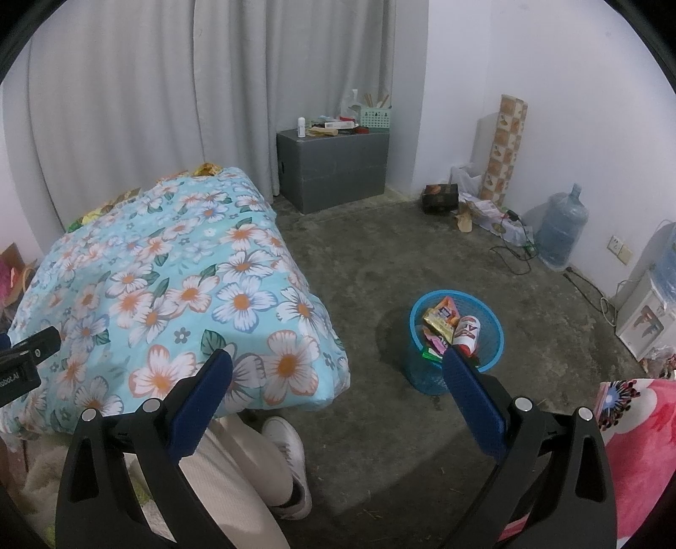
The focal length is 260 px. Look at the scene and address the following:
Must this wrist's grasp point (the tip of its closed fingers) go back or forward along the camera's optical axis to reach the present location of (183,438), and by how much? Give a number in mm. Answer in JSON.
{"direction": "back", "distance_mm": 70}

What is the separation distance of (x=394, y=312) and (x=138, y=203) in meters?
0.831

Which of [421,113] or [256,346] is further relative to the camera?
[421,113]

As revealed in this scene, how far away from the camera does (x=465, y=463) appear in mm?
498

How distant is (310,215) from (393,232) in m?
0.441

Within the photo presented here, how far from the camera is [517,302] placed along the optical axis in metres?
0.906

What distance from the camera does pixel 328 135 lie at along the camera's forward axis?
117.5cm

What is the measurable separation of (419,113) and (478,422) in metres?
1.523

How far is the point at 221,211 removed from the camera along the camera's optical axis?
40.0cm

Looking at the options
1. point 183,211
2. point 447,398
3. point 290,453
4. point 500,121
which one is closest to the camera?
point 183,211

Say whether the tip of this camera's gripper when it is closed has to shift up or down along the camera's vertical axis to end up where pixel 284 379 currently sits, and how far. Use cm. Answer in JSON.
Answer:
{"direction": "down", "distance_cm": 5.2}

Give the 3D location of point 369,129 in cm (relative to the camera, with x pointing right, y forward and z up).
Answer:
(18.9, 127.8, 83.3)

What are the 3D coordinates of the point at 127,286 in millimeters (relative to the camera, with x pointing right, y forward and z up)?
(-271, 260, -10)

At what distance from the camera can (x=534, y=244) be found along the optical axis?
115.5cm

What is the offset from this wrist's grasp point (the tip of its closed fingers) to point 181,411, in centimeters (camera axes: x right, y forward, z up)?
(-5.0, -6.6, -0.5)

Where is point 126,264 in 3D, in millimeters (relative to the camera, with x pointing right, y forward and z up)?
(-309, 294, 20)

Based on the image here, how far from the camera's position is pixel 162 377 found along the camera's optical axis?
0.181 m

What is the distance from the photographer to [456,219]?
137.2 cm

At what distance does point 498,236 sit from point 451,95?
885 mm

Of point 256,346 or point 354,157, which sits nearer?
point 256,346

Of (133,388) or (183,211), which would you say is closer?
(133,388)

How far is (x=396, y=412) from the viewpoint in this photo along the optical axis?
0.631 m

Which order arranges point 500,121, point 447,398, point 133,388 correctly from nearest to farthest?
point 133,388 → point 447,398 → point 500,121

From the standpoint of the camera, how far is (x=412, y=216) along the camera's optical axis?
54.26 inches

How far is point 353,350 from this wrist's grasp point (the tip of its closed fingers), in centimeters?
67.7

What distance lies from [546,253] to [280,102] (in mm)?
1690

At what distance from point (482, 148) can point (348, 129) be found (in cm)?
97.5
